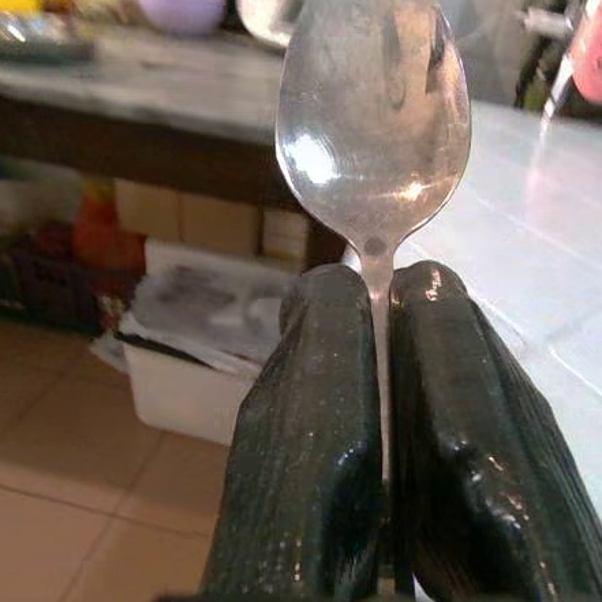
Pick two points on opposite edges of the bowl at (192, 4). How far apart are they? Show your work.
Physical span ~ 13.3 cm
Edge pixels: (140, 3), (224, 6)
Apparent span = sqrt((224 - 140)**2 + (6 - 3)**2) = 84 px
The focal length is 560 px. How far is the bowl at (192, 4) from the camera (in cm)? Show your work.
Distance from the camera = focal length * physical span / apparent span = 560 * 13.3 / 84 = 88.7 cm
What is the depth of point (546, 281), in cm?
32.0
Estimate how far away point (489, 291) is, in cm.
29.9
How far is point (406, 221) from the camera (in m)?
0.117
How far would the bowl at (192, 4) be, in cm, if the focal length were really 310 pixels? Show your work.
Distance from the camera = focal length * physical span / apparent span = 310 * 13.3 / 84 = 49.1 cm
